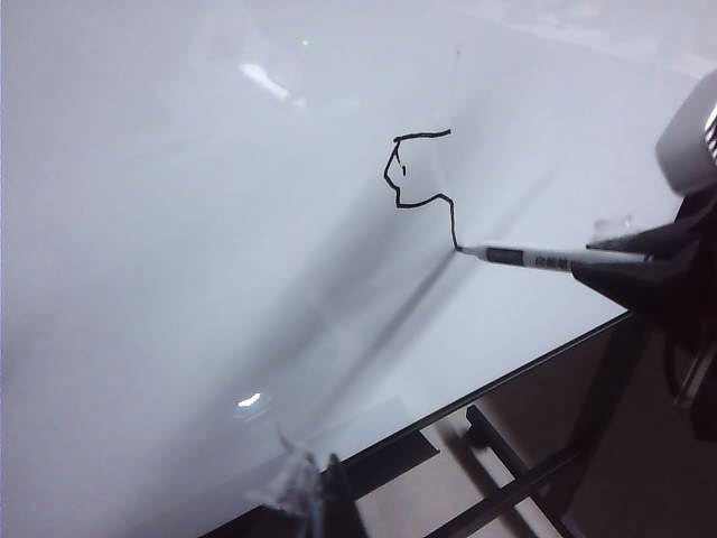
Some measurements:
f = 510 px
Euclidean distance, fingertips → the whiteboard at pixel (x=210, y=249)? ~19.8 centimeters.
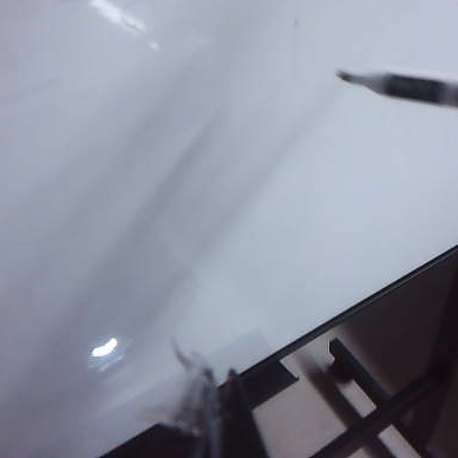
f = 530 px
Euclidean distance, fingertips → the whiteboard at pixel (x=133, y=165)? ~24.9 centimeters.
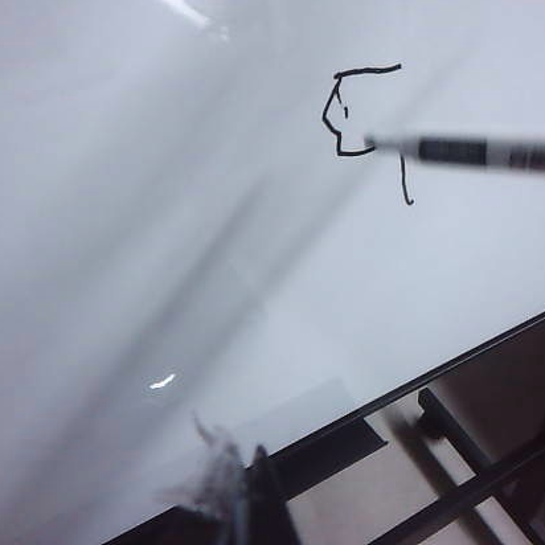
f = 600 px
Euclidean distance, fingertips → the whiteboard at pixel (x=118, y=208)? ~19.9 centimeters.
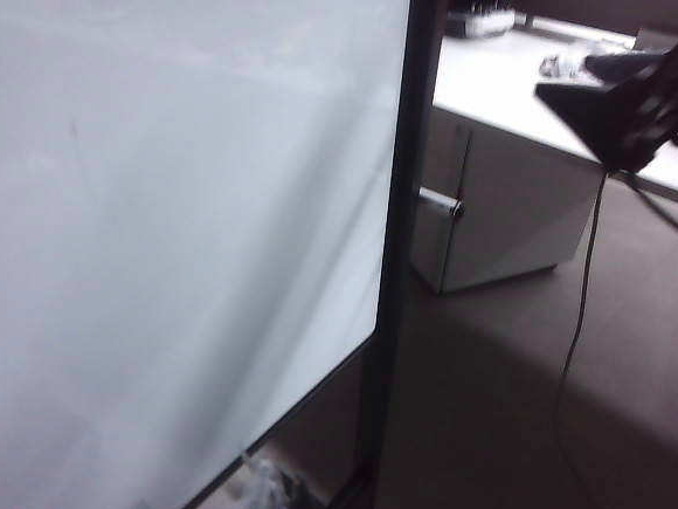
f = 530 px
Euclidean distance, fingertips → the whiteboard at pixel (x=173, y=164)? ~25.3 centimeters.
